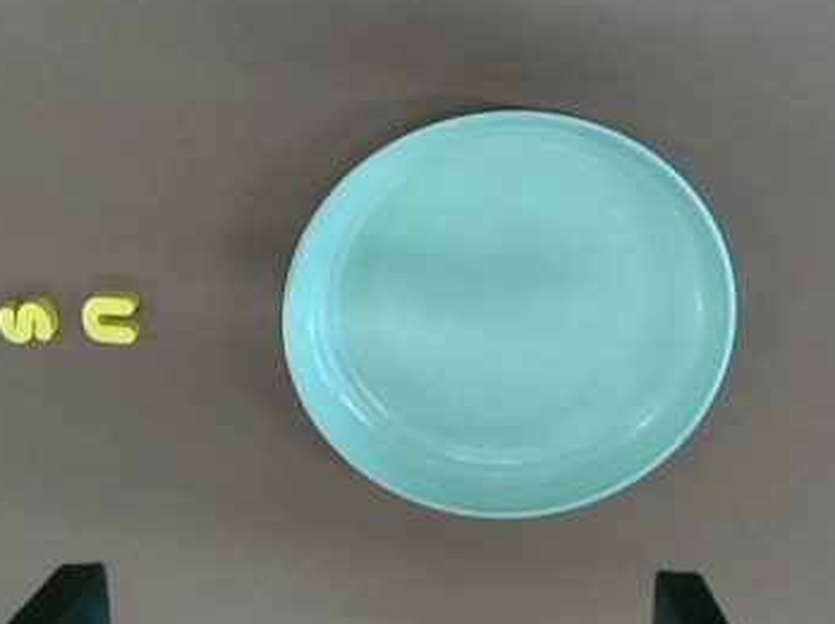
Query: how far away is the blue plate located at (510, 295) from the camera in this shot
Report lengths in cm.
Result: That's 42.5 cm.
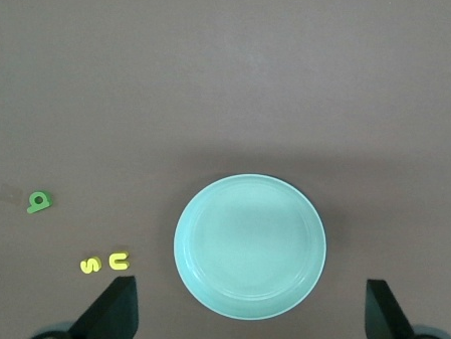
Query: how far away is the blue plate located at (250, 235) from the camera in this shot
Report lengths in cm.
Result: That's 52.8 cm.
